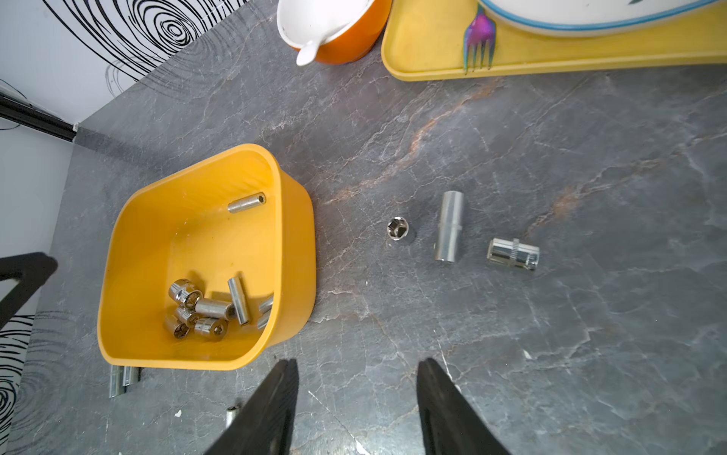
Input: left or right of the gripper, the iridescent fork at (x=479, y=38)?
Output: Right!
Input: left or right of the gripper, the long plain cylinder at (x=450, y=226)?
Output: Right!
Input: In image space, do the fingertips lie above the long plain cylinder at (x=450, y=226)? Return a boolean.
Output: False.
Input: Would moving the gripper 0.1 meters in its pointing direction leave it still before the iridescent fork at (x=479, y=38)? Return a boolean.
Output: True
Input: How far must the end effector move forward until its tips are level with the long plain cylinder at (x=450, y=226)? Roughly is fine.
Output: 10 centimeters more.
